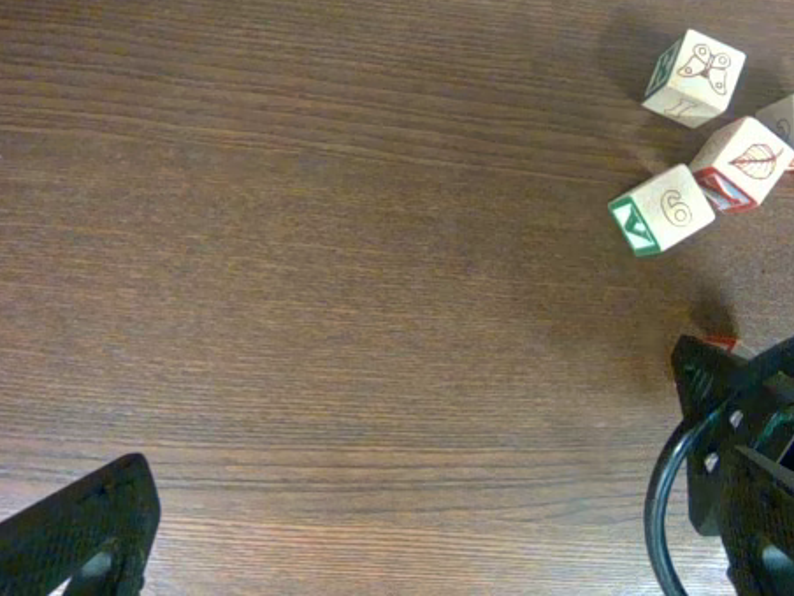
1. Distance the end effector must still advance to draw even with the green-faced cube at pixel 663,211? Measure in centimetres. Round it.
Close to 17 centimetres.
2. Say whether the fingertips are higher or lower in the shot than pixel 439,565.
In the shot, the fingertips appear higher than pixel 439,565.
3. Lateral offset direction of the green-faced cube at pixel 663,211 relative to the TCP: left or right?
The answer is right.
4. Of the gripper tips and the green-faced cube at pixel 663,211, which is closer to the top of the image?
The green-faced cube at pixel 663,211 is nearer the top of the image than the gripper tips.
